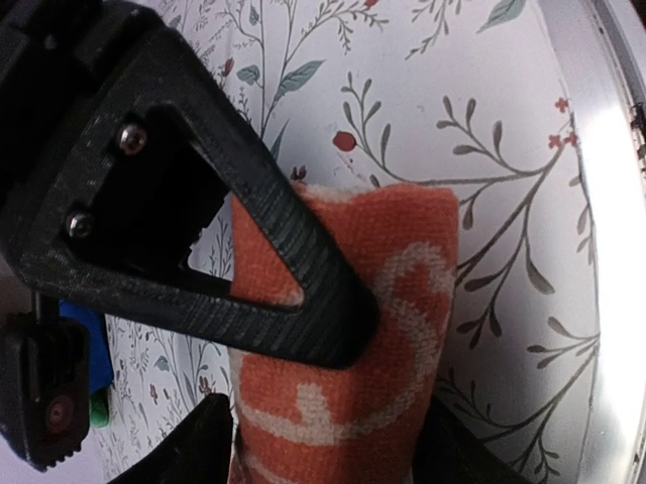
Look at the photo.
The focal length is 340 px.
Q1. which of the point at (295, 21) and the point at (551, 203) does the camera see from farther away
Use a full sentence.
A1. In this photo, of the point at (295, 21) and the point at (551, 203), the more distant one is the point at (295, 21).

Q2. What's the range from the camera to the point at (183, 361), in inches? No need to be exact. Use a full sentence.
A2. From the viewpoint of this photo, the point at (183, 361) is 8 in away.

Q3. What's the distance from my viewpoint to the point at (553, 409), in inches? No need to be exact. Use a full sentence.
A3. Along the camera's viewing axis, the point at (553, 409) is 3 in out.

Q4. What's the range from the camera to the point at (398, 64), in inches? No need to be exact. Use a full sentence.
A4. The distance from the camera to the point at (398, 64) is 4 in.

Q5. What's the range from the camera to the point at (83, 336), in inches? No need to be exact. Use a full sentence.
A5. The point at (83, 336) appears at a camera distance of 4 in.

